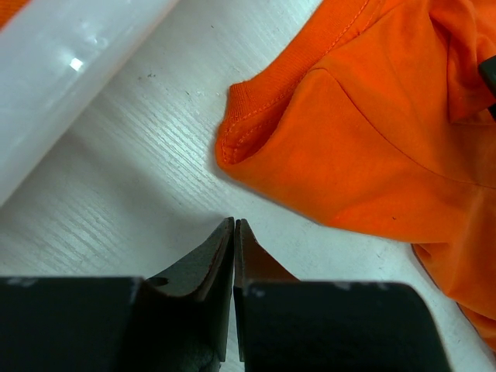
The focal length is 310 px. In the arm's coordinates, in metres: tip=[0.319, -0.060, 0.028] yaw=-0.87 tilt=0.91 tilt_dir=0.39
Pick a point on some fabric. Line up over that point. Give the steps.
Fabric: pixel (364, 129)
Going straight down, the gripper lands at: (230, 222)
Error right in the picture ~ 0.079 m
Error up in the picture ~ 0.051 m
Picture right, in the arm's axes = (cos(yaw), sin(yaw)) = (cos(-0.87), sin(-0.87)) = (0.645, -0.764)
Picture up, in the arm's axes = (-sin(yaw), cos(yaw)) = (0.764, 0.645)
Move = error right * picture right + error up * picture up = 0.079 * (0.645, -0.764) + 0.051 * (0.764, 0.645) = (0.090, -0.027) m
Goal = tip + move = (0.319, -0.060) + (0.090, -0.027) = (0.409, -0.087) m
Length of the move = sqrt(0.090**2 + (-0.027)**2) = 0.094 m
Lined up to begin with (within 0.02 m)? 0.094 >= 0.02, so no
